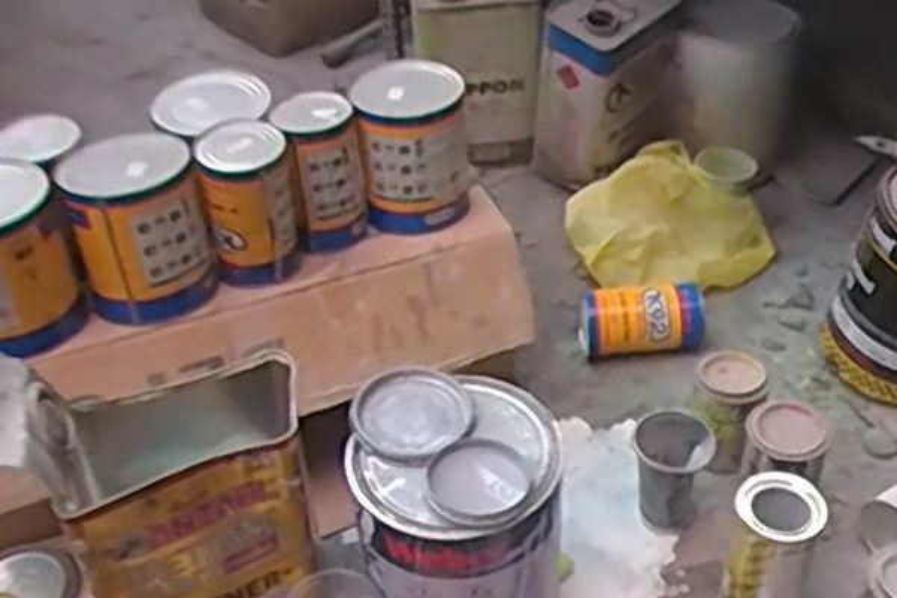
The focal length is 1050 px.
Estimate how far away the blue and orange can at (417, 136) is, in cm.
98.4
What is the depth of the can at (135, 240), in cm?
88.6
